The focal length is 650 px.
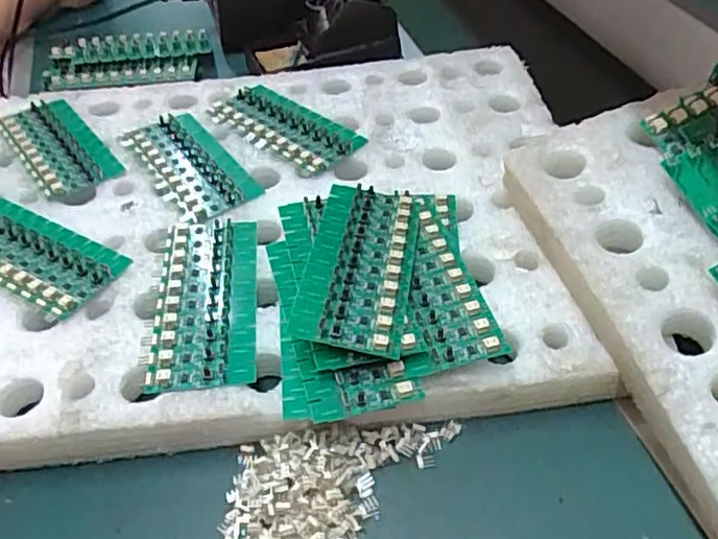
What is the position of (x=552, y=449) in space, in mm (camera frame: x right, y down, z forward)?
(112, 104, 373)

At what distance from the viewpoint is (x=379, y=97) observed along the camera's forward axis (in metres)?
0.572

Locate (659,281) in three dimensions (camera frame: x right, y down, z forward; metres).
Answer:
(0.169, 0.007, 0.363)

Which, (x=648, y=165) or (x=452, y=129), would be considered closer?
(x=648, y=165)

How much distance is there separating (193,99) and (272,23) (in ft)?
0.730

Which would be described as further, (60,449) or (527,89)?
(527,89)

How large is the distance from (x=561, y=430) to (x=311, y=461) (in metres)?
0.148

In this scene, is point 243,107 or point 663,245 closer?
point 663,245

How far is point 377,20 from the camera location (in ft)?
2.124

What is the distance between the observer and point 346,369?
35.6cm

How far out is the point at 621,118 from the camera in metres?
0.448

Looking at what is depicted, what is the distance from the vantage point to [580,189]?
1.362 ft

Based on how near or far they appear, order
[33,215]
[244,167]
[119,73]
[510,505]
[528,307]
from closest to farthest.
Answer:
[510,505], [528,307], [33,215], [244,167], [119,73]

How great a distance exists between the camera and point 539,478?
36.1 centimetres

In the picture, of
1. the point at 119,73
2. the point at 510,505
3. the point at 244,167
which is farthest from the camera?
the point at 119,73

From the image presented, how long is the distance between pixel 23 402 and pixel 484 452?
0.877 feet

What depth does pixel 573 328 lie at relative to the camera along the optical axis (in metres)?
0.388

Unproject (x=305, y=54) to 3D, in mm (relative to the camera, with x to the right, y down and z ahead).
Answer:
(-56, -224, 674)

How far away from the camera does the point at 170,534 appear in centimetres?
34.4

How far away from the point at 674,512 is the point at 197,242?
0.333m

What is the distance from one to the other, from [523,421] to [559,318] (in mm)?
66

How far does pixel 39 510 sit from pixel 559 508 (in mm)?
286

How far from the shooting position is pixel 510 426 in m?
0.385
